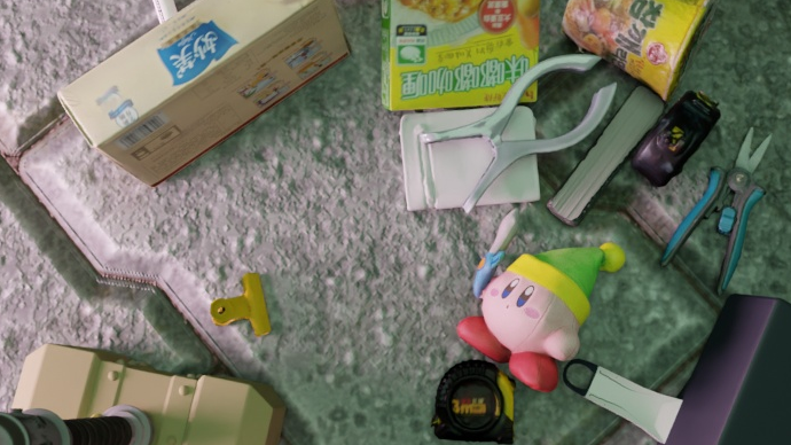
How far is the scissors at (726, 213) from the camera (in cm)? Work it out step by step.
Edge pixels: (753, 127), (718, 295)
Physical size across the view ≈ 14.3 cm
Apparent size = √((753 - 718)² + (295 - 127)²) = 172 px
Focal length ≈ 1050 px
Distance from the camera = focal length × physical size / apparent size = 1050 × 14.3 / 172 = 87.3 cm
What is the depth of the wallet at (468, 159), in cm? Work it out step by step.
Edge pixels: (401, 158), (537, 158)
Physical size across the view ≈ 11.4 cm
Apparent size = 537 - 401 = 136 px
Distance from the camera = focal length × physical size / apparent size = 1050 × 11.4 / 136 = 88.0 cm
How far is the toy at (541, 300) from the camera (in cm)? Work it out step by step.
Edge pixels: (613, 243), (534, 389)
Physical size across the view ≈ 13.4 cm
Apparent size = √((613 - 534)² + (389 - 243)²) = 166 px
Distance from the camera = focal length × physical size / apparent size = 1050 × 13.4 / 166 = 84.8 cm
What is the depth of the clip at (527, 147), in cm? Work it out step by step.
Edge pixels: (419, 161), (587, 53)
Physical size across the view ≈ 16.3 cm
Apparent size = √((587 - 419)² + (161 - 53)²) = 200 px
Distance from the camera = focal length × physical size / apparent size = 1050 × 16.3 / 200 = 85.6 cm
